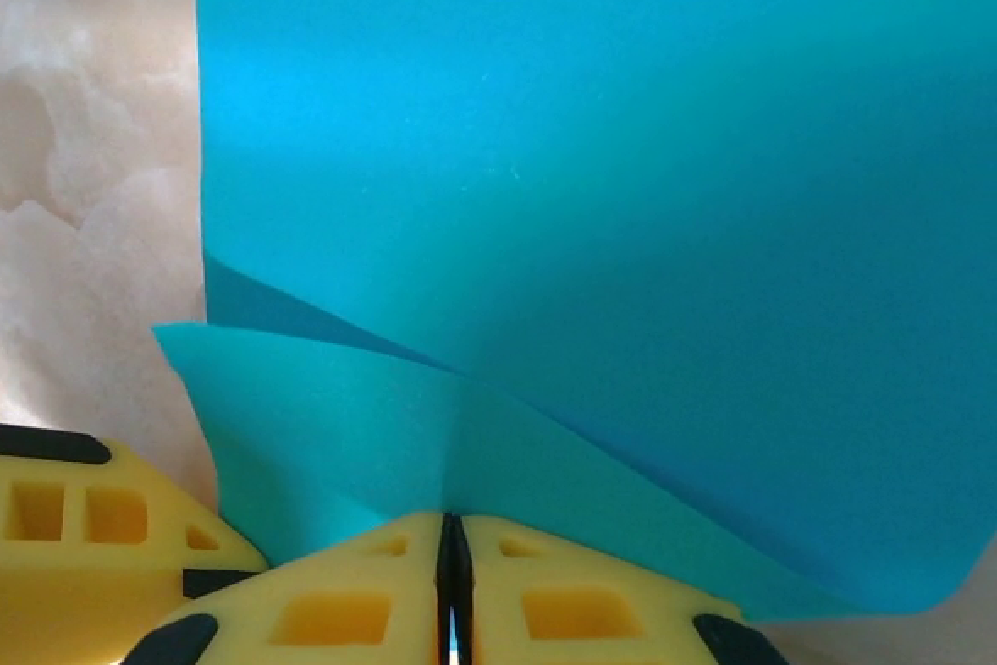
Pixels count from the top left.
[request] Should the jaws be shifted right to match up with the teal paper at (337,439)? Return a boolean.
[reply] false
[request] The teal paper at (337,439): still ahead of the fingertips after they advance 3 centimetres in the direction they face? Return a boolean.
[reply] false
